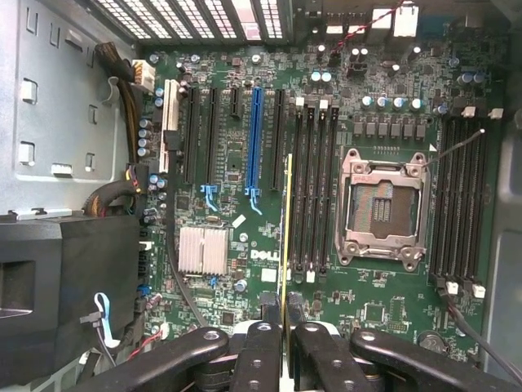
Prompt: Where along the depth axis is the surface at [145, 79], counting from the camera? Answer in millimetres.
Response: 294 millimetres

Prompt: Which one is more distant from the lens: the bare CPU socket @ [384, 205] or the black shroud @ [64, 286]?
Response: The bare CPU socket

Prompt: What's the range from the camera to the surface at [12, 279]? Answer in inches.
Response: 7.4 inches

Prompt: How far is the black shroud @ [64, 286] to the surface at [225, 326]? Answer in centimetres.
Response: 15.2 centimetres

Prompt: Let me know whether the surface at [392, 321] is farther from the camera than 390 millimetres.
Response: No

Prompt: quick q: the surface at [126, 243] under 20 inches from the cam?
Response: Yes

